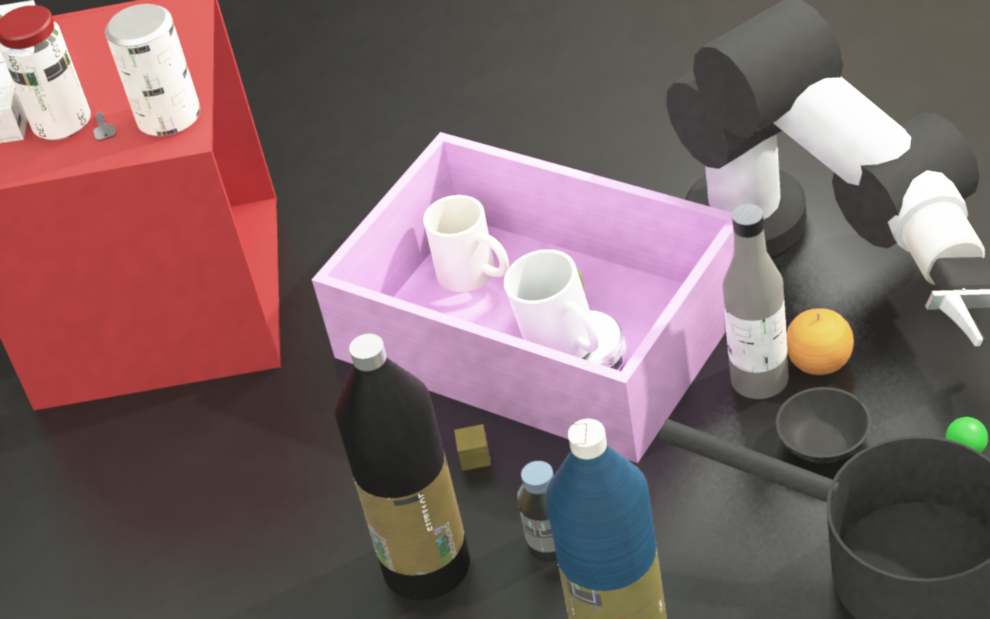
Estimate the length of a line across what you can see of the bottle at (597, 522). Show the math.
Physical size ≈ 8.5 cm
Edges: (552, 529), (651, 515)
Apparent size = sqrt((651 - 552)^2 + (529 - 515)^2) = 100 px
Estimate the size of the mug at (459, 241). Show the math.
Physical size ≈ 10.7 cm
Edges: (439, 200), (481, 285)
Apparent size = sqrt((481 - 439)^2 + (285 - 200)^2) = 95 px
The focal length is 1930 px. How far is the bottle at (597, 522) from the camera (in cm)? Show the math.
Depth = focal length * physical size / apparent size = 1930 * 8.5 / 100 = 164.1 cm
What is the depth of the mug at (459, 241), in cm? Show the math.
Depth = focal length * physical size / apparent size = 1930 * 10.7 / 95 = 217.4 cm
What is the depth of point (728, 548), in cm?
187.2
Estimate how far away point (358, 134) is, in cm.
241.6
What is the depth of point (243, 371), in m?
2.140
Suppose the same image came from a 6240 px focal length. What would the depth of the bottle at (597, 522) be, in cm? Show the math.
Depth = focal length * physical size / apparent size = 6240 * 8.5 / 100 = 530.4 cm
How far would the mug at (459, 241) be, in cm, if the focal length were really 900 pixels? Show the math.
Depth = focal length * physical size / apparent size = 900 * 10.7 / 95 = 101.4 cm
